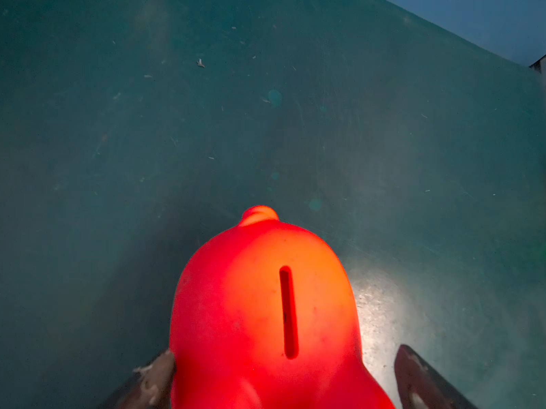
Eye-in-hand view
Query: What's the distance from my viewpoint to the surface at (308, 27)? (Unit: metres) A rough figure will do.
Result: 0.26 metres
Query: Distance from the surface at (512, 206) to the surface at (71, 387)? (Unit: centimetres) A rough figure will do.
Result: 40 centimetres
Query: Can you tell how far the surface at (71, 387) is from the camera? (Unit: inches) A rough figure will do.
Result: 6 inches
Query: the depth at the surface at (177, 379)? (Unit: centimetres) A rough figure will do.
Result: 8 centimetres
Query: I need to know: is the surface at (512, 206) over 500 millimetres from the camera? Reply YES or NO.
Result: NO
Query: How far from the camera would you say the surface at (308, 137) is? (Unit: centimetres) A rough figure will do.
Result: 22 centimetres
